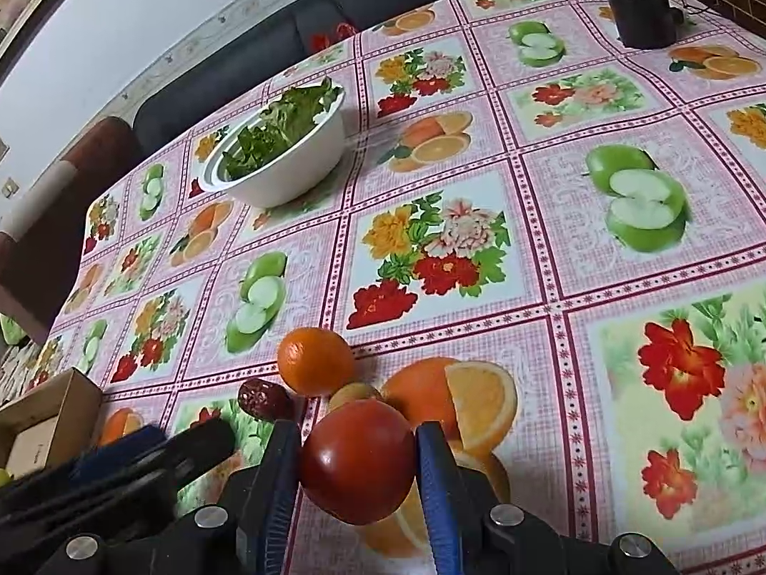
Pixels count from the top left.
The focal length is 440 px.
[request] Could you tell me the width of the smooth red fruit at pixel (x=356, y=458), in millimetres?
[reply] 30 mm
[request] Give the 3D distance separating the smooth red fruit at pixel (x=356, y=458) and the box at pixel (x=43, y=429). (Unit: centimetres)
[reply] 41.3 cm
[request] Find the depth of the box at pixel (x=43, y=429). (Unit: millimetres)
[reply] 357 mm
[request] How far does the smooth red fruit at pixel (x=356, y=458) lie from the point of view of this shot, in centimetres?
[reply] 10.6 cm
